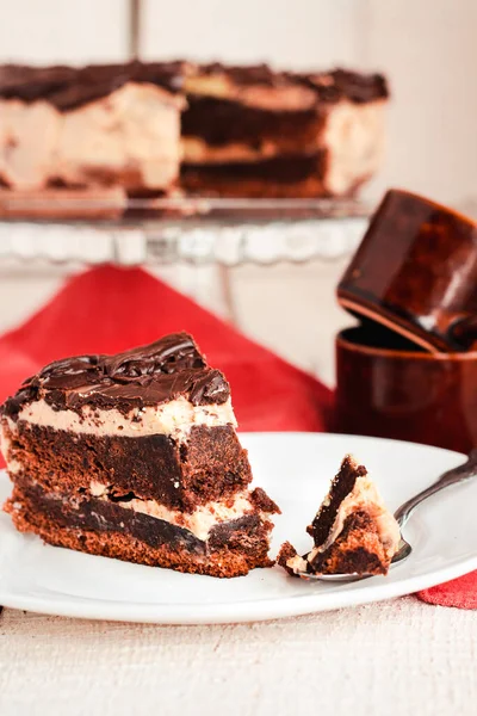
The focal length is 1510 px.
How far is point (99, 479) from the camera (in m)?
0.62
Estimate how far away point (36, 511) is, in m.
0.63
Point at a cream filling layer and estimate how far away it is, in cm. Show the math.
Position in the image: (132, 421)
Endpoints: (20, 419), (233, 417)
Apparent span = sqrt((233 - 20)**2 + (419 - 417)**2) = 213 px
Physical span ~ 8.4 cm
Depth = focal length * physical span / apparent span = 1510 * 8.4 / 213 = 59.5 cm
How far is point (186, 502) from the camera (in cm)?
59.3
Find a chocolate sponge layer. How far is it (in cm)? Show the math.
Position in the image: (136, 463)
Endpoints: (10, 454), (251, 473)
Apparent span = sqrt((251 - 10)**2 + (473 - 454)**2) = 242 px
Physical span ~ 9.6 cm
Depth = focal length * physical span / apparent span = 1510 * 9.6 / 242 = 59.9 cm
